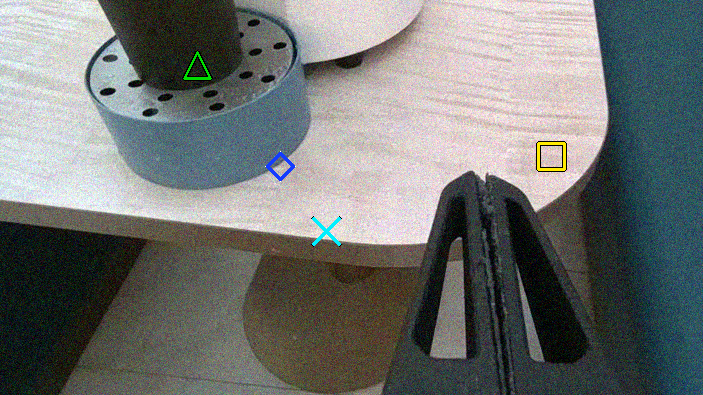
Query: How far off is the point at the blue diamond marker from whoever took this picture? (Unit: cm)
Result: 34.8 cm
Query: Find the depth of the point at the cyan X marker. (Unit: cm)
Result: 30.9 cm
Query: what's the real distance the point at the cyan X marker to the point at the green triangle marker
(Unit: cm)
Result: 11.5 cm
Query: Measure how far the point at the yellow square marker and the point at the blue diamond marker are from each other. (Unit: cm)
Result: 17.1 cm
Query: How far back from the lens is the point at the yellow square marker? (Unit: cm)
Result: 33.8 cm
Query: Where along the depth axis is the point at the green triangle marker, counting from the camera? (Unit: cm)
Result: 31.6 cm
